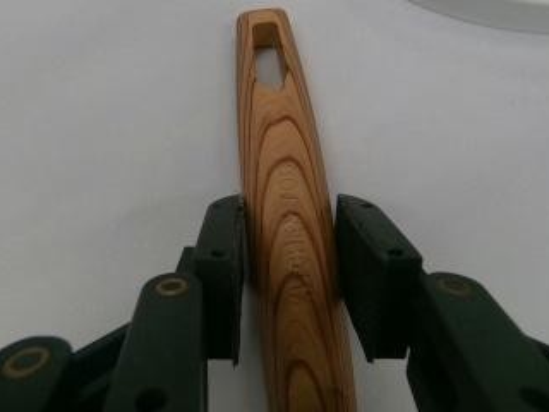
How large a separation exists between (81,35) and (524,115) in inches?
5.54

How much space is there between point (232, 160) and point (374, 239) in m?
0.052

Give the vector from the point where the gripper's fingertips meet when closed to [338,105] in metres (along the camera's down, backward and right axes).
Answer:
(-0.037, -0.002, 0.017)

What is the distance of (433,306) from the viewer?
0.065m

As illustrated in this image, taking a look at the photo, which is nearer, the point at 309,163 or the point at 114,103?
the point at 309,163

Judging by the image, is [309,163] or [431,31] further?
[431,31]

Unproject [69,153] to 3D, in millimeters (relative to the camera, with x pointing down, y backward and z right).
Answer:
(-16, -108, -62)

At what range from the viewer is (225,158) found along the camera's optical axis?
11.0 centimetres

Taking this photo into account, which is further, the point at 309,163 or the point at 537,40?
the point at 537,40

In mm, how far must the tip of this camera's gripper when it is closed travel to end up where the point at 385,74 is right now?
57

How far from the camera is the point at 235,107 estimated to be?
11.3cm

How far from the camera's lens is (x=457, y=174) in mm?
114

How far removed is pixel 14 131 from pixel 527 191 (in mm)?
156

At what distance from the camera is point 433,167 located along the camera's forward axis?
0.374ft

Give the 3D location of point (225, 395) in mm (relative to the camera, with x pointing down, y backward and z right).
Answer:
(51, -100, -13)

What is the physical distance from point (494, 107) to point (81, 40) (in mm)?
131

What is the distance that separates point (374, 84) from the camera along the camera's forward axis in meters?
0.117

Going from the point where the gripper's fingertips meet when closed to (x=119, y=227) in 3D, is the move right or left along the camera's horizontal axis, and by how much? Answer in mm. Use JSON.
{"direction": "left", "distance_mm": 48}

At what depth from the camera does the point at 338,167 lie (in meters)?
0.112

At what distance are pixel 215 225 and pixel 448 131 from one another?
8.0 centimetres

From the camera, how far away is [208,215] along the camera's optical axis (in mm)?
84

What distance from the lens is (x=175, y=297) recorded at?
0.210 feet

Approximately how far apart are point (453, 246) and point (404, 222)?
0.62 inches

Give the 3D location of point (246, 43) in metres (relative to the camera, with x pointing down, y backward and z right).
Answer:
(-0.042, -0.096, -0.007)

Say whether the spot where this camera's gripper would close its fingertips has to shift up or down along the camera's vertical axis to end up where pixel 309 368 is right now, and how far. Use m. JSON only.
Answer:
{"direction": "down", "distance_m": 0.027}
